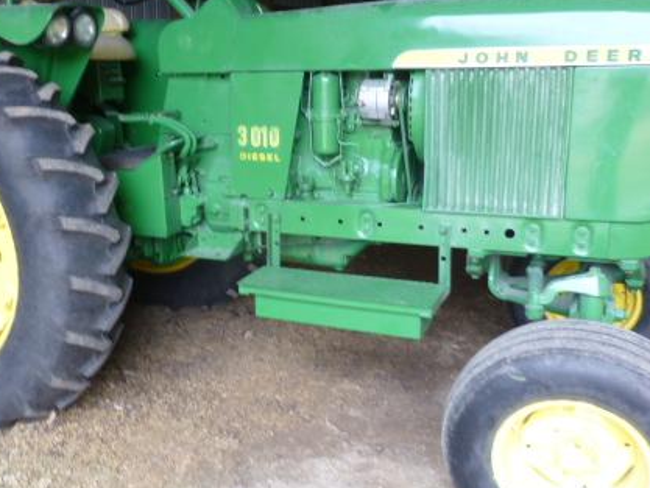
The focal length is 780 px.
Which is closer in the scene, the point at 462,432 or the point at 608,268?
the point at 462,432

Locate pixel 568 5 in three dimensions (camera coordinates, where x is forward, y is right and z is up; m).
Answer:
(2.11, 0.64, 0.63)

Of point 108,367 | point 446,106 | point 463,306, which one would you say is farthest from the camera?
point 463,306

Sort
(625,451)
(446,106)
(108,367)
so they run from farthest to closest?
(108,367) → (446,106) → (625,451)

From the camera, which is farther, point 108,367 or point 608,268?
point 108,367

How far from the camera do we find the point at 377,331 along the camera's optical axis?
2300 mm

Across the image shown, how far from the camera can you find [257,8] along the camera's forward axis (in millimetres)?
2764

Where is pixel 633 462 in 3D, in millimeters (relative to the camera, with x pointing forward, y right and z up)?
(1943, 740, -524)

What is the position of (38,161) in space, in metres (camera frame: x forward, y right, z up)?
(2.22, -0.83, 0.24)

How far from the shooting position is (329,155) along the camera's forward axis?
2.56 m

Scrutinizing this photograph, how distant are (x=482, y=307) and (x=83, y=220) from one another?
2132mm

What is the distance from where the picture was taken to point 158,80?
3.17m

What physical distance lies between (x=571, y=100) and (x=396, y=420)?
4.01 ft

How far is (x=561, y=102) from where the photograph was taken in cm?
218

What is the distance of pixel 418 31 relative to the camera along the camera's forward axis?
228cm

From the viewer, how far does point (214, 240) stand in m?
2.83

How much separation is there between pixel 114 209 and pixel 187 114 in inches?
19.6

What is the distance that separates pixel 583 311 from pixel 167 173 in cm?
142

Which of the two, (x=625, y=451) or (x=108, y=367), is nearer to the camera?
(x=625, y=451)

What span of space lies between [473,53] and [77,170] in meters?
1.19

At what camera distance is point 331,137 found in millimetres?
2520

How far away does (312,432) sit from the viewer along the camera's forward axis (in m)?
2.64

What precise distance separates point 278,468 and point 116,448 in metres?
0.53
